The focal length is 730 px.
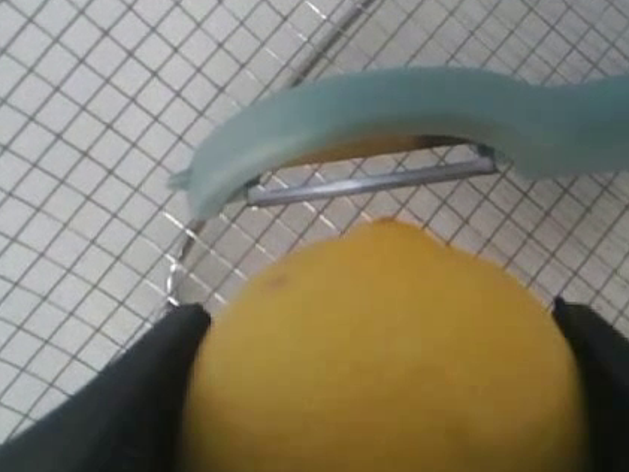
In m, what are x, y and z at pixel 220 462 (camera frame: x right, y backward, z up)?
(-0.011, -0.090, -0.026)

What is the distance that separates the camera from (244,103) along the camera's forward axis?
0.147 m

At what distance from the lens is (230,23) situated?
0.459 feet

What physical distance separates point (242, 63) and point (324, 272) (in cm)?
6.3

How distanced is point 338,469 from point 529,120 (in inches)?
3.08

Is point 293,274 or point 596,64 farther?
point 596,64

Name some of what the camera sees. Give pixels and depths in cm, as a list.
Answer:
- lemon (381, 389): 8.5 cm

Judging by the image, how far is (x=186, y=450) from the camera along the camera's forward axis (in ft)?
0.317

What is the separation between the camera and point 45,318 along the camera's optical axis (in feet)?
0.473

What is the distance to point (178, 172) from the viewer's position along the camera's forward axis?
14.5cm

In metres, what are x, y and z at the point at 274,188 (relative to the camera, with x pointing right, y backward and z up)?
(-0.008, -0.147, 0.009)

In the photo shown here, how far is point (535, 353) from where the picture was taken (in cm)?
9.2

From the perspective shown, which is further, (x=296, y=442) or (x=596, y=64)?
(x=596, y=64)

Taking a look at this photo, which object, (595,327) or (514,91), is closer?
(595,327)

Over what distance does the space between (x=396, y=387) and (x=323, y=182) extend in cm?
6.9

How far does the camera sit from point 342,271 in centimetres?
9.6

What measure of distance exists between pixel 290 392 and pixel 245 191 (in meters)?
0.063

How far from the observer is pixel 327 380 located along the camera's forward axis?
87 millimetres
